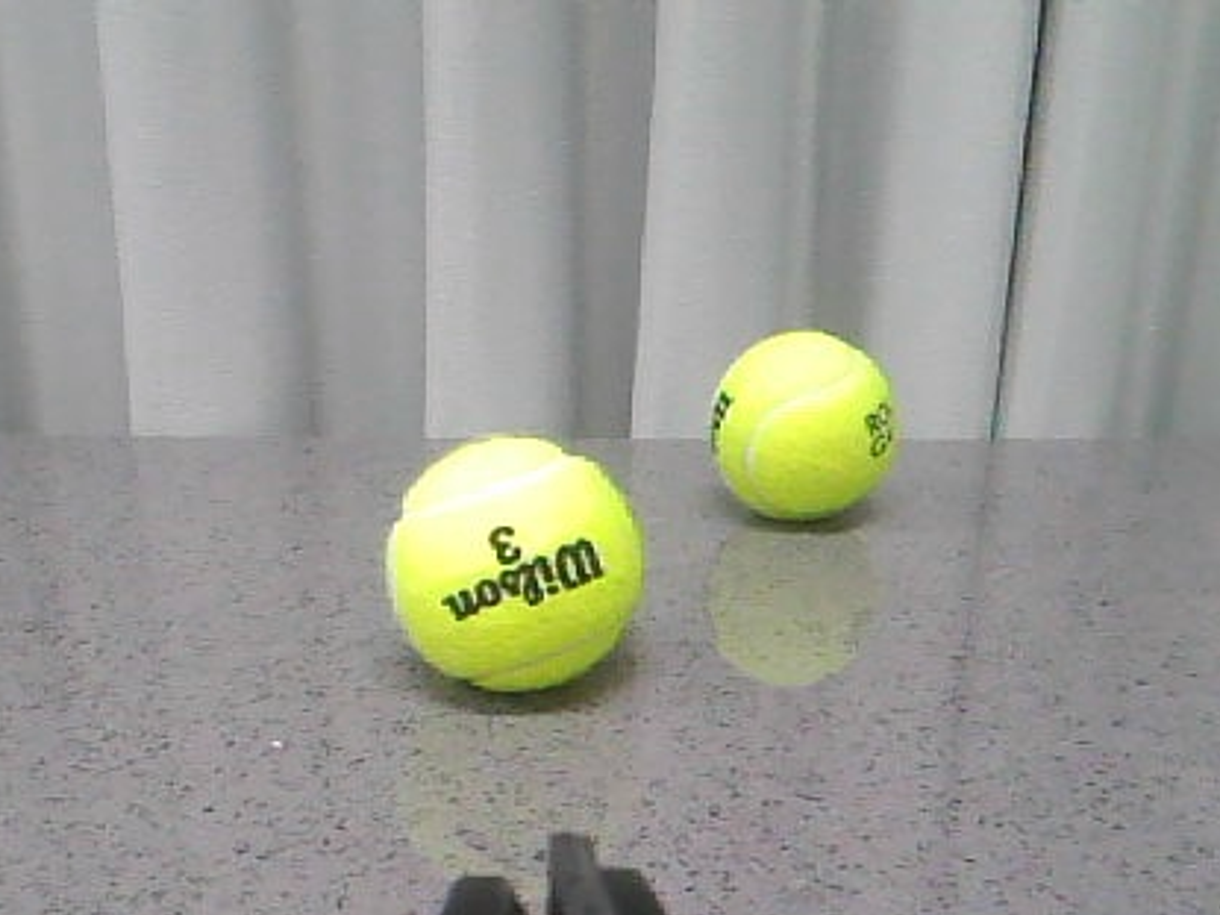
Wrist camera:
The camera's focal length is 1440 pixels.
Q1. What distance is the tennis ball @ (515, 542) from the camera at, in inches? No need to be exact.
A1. around 15 inches

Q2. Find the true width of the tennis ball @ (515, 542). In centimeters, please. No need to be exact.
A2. around 7 centimeters

